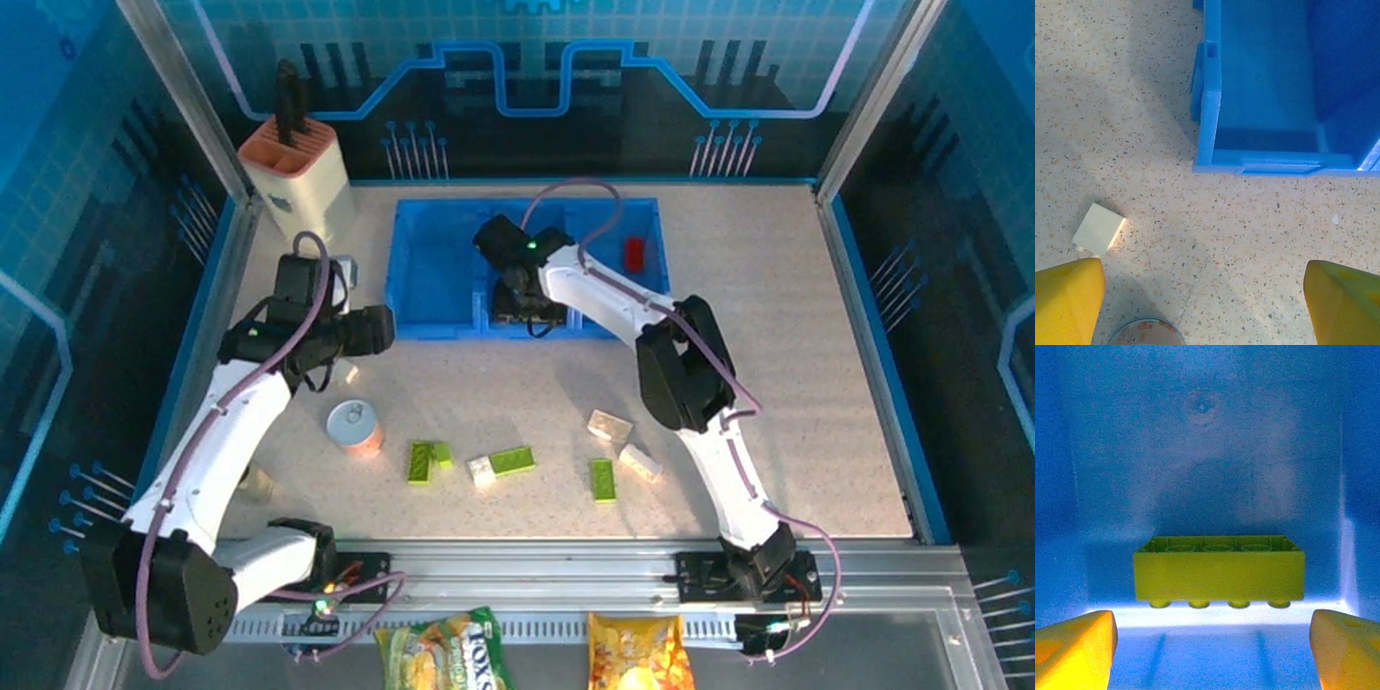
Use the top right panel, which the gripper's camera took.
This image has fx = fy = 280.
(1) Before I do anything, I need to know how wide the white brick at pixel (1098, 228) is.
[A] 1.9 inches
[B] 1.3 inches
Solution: [B] 1.3 inches
